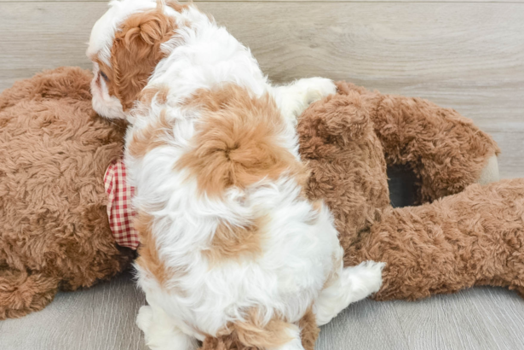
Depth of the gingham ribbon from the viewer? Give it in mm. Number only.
599
